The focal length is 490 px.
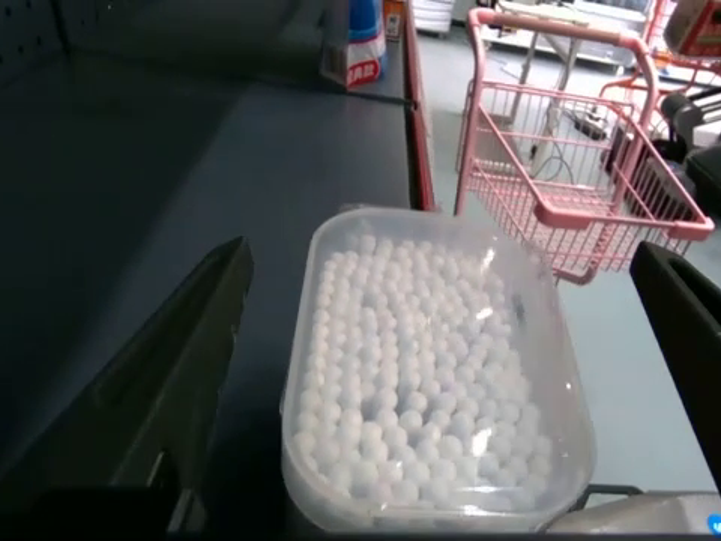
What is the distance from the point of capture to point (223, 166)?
1.023ft

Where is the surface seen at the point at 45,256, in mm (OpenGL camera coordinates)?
(-140, 6, -234)

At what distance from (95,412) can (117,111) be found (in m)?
0.330

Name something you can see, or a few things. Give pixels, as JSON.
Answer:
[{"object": "pink wire cart", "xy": [589, 166]}]

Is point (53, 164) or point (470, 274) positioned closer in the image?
point (470, 274)

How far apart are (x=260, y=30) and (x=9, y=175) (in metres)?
0.345

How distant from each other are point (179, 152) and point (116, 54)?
0.602 ft

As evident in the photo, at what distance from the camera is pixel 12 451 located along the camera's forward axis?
0.552 feet

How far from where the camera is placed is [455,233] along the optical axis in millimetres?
147

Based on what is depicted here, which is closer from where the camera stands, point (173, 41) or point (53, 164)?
point (53, 164)

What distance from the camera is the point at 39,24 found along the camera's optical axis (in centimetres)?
39.9

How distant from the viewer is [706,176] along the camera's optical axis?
0.522m

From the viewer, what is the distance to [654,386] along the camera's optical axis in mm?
1325

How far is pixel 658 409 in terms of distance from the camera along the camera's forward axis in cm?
126.7

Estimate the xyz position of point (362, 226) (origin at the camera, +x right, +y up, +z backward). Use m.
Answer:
(0.001, 0.013, -0.144)

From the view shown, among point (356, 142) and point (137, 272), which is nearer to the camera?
point (137, 272)

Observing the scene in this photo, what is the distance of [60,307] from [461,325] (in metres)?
0.173

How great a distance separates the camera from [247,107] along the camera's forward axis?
384 millimetres
